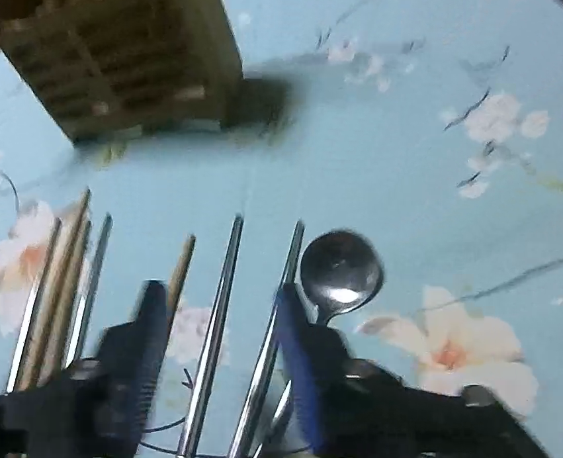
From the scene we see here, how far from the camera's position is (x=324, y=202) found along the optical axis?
0.21 metres

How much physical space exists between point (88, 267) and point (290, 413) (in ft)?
0.47

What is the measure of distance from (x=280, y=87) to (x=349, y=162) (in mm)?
90

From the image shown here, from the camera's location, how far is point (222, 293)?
0.630ft

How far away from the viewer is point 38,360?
18.6cm

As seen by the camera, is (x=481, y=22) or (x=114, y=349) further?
(x=481, y=22)

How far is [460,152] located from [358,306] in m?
0.10

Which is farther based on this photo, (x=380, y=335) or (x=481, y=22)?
(x=481, y=22)

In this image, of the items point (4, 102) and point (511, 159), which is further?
point (4, 102)

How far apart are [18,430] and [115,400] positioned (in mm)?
22

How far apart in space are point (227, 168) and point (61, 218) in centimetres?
12.1

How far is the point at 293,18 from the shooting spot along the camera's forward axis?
1.084ft

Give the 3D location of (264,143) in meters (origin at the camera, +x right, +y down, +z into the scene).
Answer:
(-0.010, -0.052, 0.245)

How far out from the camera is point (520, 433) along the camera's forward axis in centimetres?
6.5

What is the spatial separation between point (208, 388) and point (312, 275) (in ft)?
0.22

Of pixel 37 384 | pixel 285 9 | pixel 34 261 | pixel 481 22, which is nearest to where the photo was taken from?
pixel 37 384

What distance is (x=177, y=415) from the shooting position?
16.0 centimetres

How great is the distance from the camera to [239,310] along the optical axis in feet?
0.61

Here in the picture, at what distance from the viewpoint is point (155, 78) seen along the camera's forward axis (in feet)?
0.77

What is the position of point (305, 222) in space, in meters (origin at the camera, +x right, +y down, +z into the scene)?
(0.012, -0.003, 0.205)

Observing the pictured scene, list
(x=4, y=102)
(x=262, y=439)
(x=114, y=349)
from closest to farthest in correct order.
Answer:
(x=114, y=349) < (x=262, y=439) < (x=4, y=102)

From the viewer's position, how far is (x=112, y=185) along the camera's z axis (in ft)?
0.83

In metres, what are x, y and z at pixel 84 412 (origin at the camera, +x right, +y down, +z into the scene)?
(-0.037, 0.038, 0.069)
